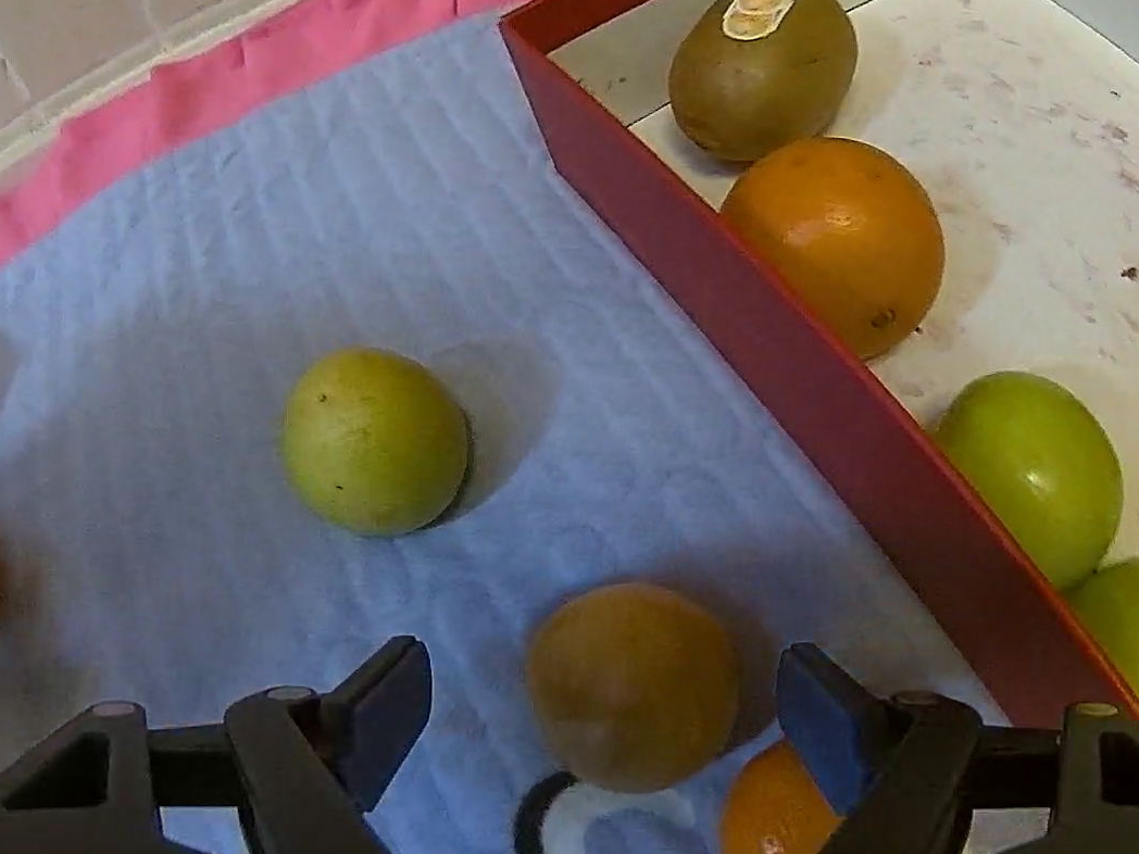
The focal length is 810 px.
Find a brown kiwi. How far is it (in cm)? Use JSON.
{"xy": [633, 686], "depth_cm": 14.9}
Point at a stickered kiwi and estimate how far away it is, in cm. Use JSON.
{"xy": [763, 64], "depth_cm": 21.0}
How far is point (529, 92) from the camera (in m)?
0.228
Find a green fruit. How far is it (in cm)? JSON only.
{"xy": [374, 441], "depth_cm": 17.8}
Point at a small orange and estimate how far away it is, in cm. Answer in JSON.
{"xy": [768, 814], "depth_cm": 14.1}
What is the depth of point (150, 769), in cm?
6.9
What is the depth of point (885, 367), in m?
0.209
